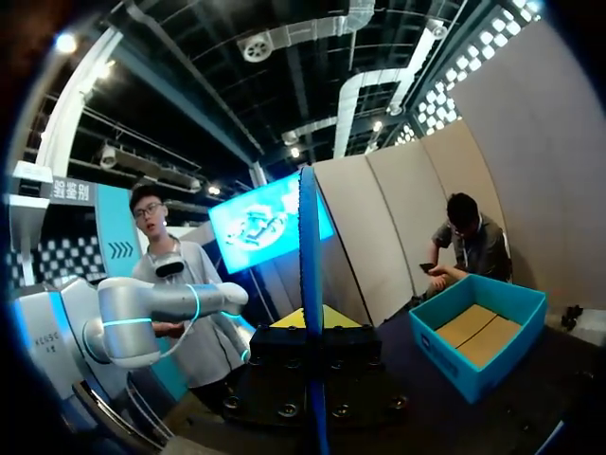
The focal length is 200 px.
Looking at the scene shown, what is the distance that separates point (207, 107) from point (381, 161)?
11.470ft

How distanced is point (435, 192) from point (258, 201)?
1.952m

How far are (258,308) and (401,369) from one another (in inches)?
70.06

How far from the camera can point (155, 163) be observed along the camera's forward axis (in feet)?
10.540

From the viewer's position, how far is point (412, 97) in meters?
4.567

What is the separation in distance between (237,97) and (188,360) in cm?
449.7

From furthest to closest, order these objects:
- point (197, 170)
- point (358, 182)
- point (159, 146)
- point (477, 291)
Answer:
point (197, 170) → point (159, 146) → point (358, 182) → point (477, 291)

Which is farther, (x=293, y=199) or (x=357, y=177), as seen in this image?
(x=357, y=177)

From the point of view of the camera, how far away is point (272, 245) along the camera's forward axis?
5.644ft

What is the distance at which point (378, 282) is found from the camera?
1.954 meters

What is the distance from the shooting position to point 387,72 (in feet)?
10.568

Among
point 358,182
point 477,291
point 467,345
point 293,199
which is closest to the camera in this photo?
point 467,345

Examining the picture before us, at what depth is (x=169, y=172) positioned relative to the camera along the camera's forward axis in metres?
3.807

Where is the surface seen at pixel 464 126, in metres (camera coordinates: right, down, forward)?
(1.556, -1.118, 1.438)

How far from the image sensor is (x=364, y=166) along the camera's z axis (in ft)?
6.668

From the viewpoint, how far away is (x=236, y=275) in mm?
1922

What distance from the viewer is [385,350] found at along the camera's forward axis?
0.612 metres

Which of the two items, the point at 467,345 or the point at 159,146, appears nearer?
the point at 467,345

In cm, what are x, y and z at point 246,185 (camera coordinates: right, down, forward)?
(-217.1, -148.6, 583.5)

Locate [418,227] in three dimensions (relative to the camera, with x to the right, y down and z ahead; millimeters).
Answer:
(1155, -57, 2060)

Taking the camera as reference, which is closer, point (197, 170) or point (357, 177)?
point (357, 177)

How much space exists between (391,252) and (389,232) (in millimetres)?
215

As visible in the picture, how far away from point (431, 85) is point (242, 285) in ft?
20.944
